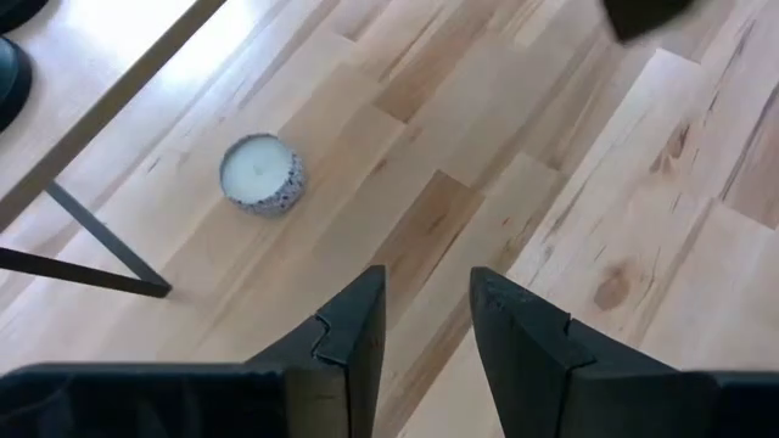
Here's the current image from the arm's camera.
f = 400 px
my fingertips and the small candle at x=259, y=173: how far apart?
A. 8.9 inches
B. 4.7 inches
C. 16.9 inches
A.
